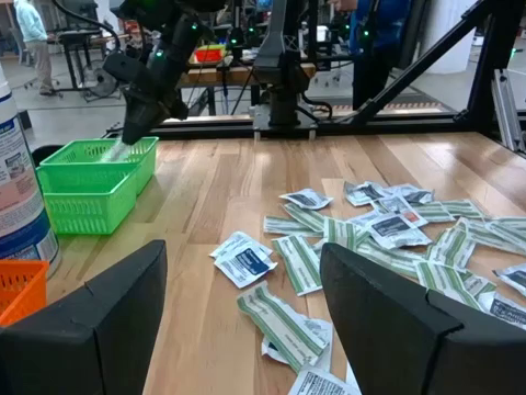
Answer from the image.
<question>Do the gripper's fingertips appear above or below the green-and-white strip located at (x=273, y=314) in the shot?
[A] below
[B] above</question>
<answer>B</answer>
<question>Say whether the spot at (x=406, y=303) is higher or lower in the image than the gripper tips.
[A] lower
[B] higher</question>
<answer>A</answer>
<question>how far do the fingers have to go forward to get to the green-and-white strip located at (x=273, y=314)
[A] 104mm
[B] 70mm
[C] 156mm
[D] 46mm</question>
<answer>C</answer>
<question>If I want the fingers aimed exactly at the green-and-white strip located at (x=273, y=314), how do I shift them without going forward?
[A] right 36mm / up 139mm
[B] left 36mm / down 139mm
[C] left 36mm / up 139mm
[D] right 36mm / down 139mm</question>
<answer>D</answer>
